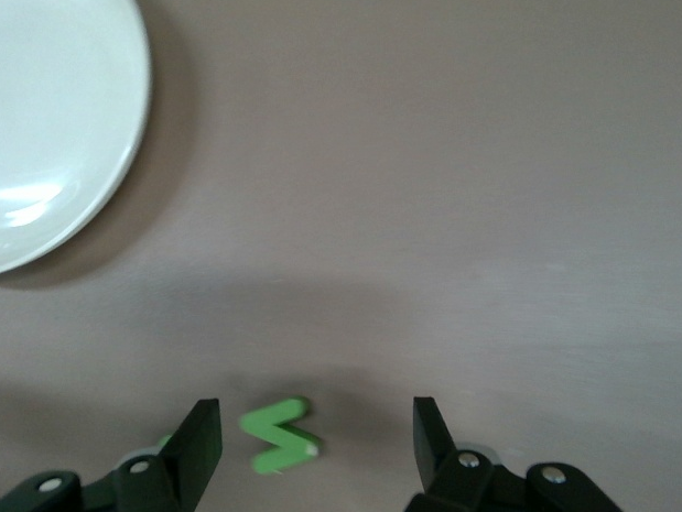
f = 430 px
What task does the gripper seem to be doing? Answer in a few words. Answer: Reaching to pick something up
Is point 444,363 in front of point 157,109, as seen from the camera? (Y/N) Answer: Y.
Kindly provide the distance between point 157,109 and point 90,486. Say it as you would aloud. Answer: Twenty centimetres.
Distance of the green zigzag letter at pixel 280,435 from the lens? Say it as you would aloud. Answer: Twenty-one centimetres.
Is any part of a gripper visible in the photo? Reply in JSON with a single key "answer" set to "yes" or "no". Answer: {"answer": "yes"}
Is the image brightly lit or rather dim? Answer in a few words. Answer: Rather dim
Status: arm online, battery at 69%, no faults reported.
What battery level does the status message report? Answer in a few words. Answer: 69%
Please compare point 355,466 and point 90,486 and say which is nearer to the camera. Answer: Point 90,486.
